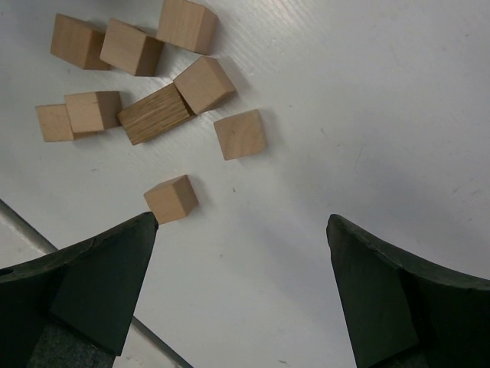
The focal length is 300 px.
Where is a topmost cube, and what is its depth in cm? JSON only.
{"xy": [187, 23], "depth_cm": 20.2}
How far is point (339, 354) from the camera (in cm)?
29.9
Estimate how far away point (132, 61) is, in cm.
21.7
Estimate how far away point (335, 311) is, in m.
0.285
